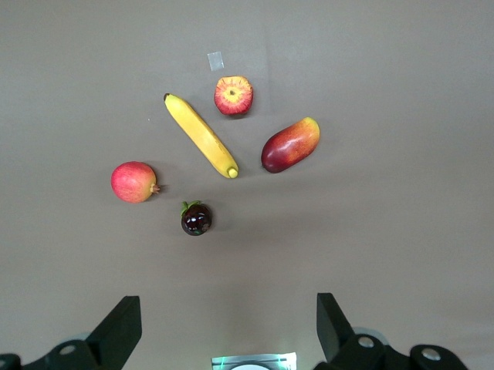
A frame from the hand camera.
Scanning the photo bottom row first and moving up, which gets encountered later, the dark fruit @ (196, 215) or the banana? The banana
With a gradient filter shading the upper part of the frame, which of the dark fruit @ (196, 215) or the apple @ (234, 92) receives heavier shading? The apple
